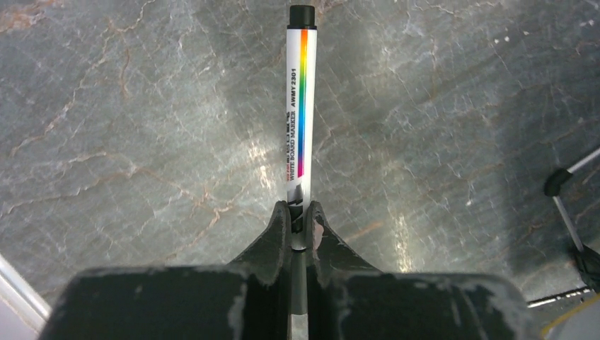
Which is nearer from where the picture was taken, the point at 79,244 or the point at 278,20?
the point at 278,20

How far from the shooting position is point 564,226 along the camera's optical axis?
11.60 inches

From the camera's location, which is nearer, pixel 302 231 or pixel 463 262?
pixel 302 231

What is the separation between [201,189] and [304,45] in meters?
0.15

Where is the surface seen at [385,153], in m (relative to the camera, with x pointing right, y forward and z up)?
(0.062, 0.234, 0.013)

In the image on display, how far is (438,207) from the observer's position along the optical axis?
264 millimetres

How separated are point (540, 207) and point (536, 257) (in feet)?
0.21

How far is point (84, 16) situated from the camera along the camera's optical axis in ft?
0.56

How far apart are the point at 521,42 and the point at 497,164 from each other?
94 millimetres

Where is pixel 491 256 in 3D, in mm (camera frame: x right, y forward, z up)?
(184, 300, -85)

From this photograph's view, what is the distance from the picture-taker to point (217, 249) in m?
0.25

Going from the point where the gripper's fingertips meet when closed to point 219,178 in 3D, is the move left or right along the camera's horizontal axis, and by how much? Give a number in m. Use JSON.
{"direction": "left", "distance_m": 0.061}

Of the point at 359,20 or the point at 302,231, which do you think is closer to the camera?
the point at 302,231

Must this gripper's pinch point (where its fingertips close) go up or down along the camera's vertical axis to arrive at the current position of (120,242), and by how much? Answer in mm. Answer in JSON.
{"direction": "down", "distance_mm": 38}

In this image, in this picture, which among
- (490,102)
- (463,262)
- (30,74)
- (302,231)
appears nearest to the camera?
(302,231)

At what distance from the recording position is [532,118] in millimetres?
237

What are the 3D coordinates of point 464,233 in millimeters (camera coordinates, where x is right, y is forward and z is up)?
(148, 282, -58)

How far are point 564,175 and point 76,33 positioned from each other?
372mm

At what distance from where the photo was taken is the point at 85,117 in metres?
0.19

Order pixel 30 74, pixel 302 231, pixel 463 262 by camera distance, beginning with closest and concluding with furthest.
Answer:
1. pixel 302 231
2. pixel 30 74
3. pixel 463 262

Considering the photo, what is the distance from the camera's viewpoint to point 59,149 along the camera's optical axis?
0.660 ft

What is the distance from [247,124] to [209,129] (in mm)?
26

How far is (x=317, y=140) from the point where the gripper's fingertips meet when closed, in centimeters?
8.4

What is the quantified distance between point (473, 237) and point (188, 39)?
28.8 cm

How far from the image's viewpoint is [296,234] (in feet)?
0.36

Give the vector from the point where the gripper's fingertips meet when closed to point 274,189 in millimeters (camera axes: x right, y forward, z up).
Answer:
(-22, 86, 4)

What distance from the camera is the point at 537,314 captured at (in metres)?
0.35
